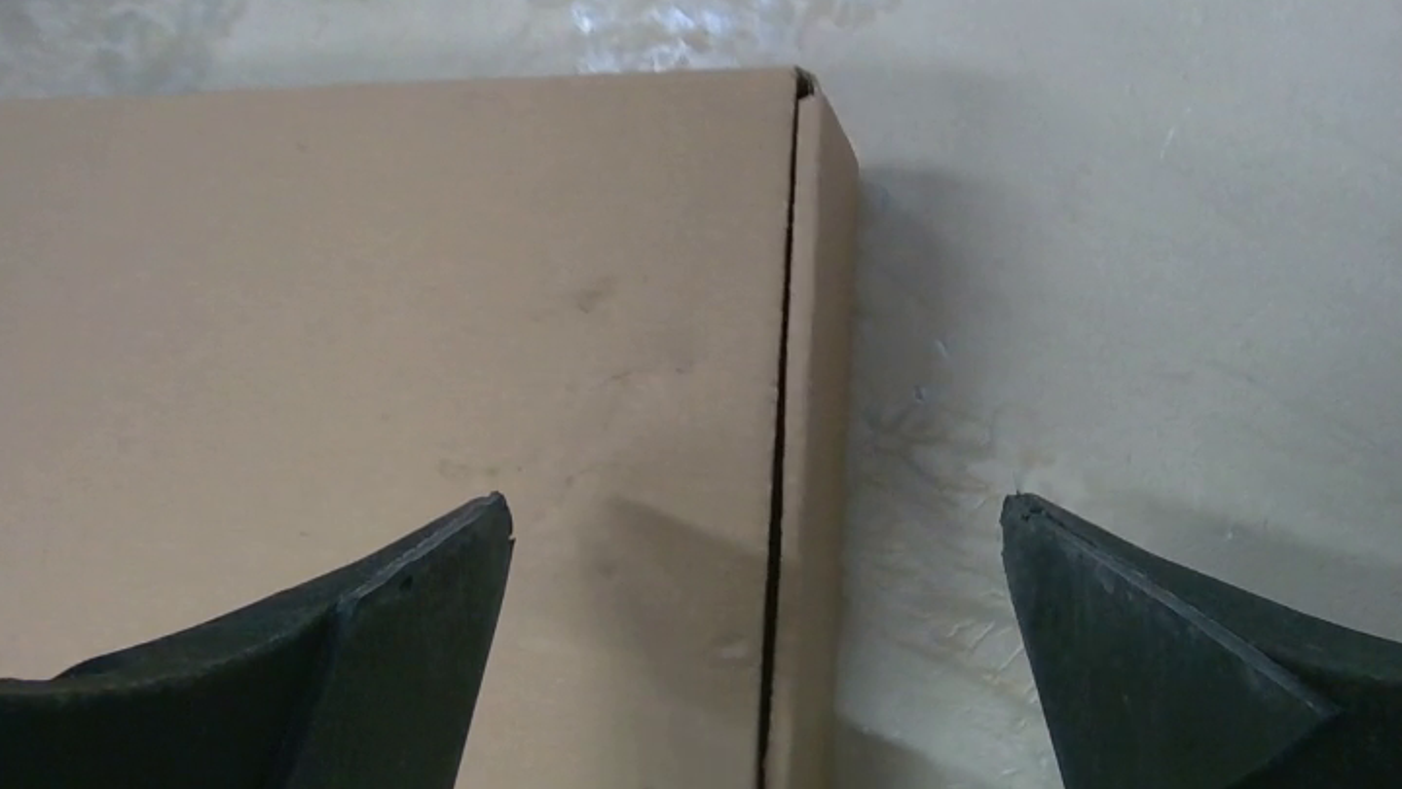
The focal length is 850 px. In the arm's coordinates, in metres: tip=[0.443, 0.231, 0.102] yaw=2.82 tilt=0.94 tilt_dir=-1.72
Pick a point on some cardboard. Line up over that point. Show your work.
Cardboard: at (324, 308)
Spot straight below the gripper: (772, 493)
Offset right in the image: about -0.103 m
Offset up in the image: about 0.040 m
Image right, in the arm's axes = (cos(yaw), sin(yaw)) = (cos(2.82), sin(2.82)) = (-0.949, 0.316)
Image up, in the arm's axes = (-sin(yaw), cos(yaw)) = (-0.316, -0.949)
Move = offset right * image right + offset up * image up = -0.103 * (-0.949, 0.316) + 0.040 * (-0.316, -0.949) = (0.085, -0.071) m
Goal = tip + move = (0.443, 0.231) + (0.085, -0.071) = (0.528, 0.160) m
Length of the move = sqrt(0.085^2 + (-0.071)^2) = 0.111 m
Lined up already (within 0.02 m)? 0.111 >= 0.02, so no
